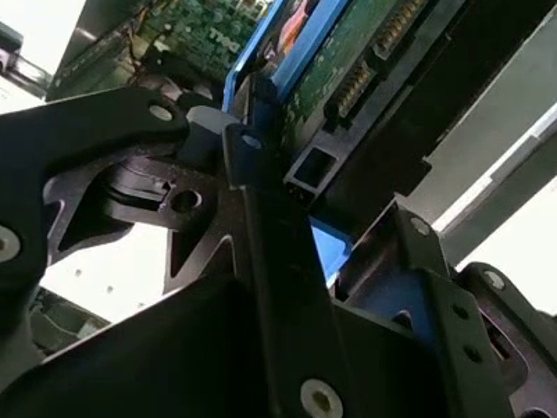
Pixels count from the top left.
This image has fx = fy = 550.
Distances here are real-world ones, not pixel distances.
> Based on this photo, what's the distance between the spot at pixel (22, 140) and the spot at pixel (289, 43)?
about 0.100 m
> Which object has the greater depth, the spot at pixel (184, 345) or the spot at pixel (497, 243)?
the spot at pixel (497, 243)
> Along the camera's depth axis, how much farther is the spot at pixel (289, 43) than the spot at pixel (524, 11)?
about 0.063 m
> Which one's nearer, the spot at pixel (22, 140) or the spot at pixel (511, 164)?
the spot at pixel (22, 140)
